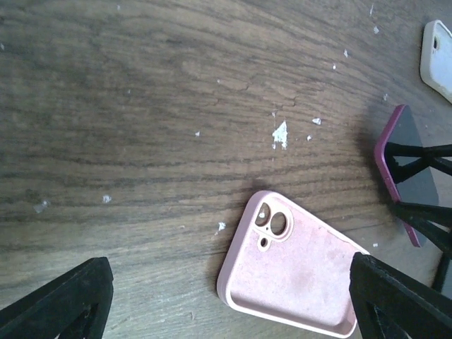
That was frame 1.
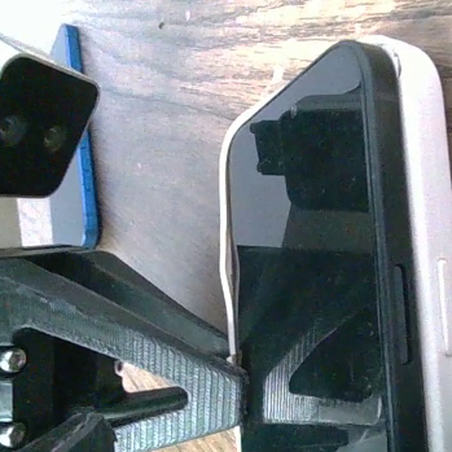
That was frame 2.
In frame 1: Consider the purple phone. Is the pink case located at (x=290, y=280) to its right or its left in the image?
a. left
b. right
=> a
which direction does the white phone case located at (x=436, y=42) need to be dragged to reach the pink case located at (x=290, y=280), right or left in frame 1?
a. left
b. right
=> a
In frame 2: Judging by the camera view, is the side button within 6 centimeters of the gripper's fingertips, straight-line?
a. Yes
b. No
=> a
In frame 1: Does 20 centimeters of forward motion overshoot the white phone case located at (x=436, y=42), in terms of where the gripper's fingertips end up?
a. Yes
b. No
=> b
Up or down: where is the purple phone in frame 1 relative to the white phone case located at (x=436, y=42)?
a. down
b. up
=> a
